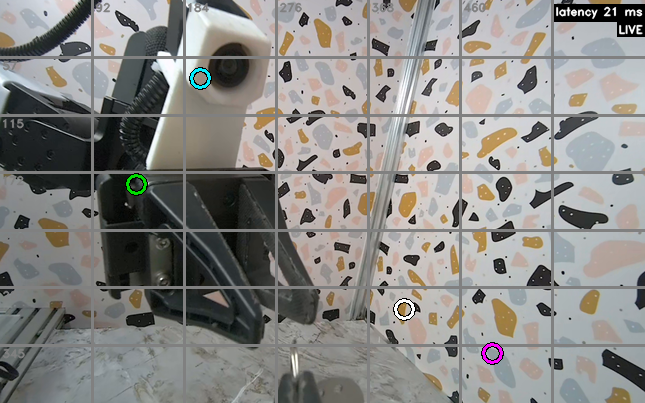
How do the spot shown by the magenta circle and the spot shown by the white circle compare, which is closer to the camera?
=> the spot shown by the magenta circle
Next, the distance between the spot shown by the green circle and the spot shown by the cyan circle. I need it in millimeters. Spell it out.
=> fifty-nine millimetres
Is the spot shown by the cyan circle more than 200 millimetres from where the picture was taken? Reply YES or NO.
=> NO
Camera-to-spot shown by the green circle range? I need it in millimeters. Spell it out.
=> one hundred thirty-eight millimetres
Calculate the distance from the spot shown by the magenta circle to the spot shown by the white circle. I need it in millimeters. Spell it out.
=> two hundred nineteen millimetres
